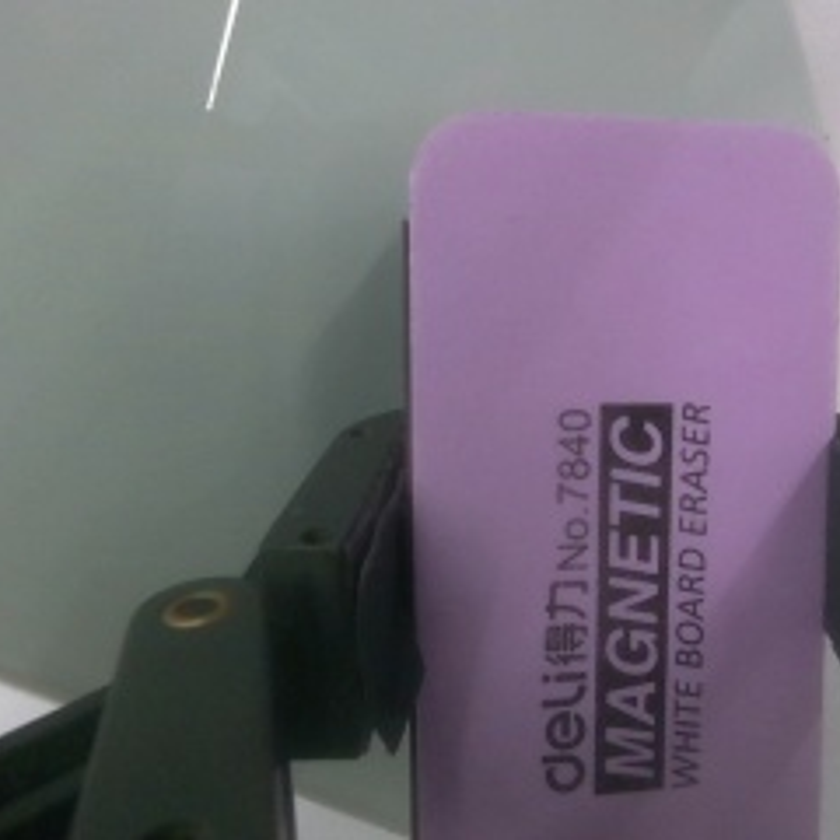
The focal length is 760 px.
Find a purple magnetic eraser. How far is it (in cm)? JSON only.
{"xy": [624, 239], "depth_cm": 8.1}
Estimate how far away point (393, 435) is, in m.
0.091
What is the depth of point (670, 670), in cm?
7.9
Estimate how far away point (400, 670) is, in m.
0.078
